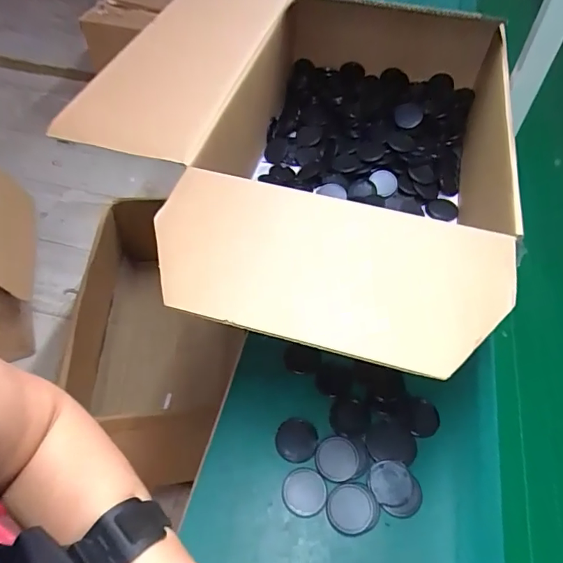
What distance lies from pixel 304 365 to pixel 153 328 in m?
0.708

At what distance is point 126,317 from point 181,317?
159 millimetres

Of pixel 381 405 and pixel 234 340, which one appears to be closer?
pixel 381 405

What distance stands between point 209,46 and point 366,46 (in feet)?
1.150

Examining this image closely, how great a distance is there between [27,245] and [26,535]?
4.242 ft

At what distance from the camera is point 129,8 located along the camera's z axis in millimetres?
1864

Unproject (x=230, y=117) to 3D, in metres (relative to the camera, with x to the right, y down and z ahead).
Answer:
(-0.077, -0.248, 0.700)

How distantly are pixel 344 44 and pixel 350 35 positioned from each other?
1.31 inches

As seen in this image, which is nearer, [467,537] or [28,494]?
[28,494]

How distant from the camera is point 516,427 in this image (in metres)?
0.596

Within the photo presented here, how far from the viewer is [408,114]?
0.896 metres

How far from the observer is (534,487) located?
0.749 m

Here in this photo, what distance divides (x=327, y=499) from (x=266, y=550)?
0.277ft

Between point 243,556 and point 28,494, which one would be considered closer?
point 28,494

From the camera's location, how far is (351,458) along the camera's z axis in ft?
1.800

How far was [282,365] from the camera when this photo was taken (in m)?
0.617

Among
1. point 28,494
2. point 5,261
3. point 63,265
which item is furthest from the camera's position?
point 63,265

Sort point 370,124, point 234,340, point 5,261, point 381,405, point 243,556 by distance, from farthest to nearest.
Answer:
point 5,261 > point 234,340 > point 370,124 > point 381,405 > point 243,556

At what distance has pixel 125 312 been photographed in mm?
1230

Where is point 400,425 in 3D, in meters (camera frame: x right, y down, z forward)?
(0.150, 0.182, 0.579)

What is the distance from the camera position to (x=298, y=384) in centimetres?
61.1

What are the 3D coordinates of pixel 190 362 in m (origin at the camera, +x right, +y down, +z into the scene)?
(-0.240, 0.213, 1.209)

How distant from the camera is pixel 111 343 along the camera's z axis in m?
1.248
